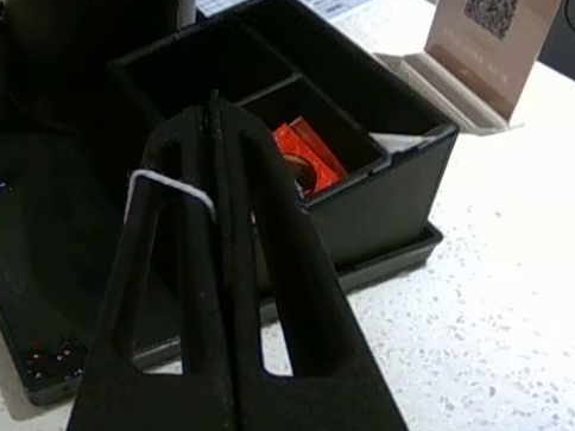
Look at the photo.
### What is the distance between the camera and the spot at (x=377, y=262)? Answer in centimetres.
42.3 centimetres

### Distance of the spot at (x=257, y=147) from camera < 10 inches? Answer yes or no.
yes

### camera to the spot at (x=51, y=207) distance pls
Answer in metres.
0.439 metres

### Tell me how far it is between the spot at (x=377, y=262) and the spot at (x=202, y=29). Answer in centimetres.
17.7 centimetres

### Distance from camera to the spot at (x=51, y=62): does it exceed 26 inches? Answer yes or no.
no

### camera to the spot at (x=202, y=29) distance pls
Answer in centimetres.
46.7 centimetres

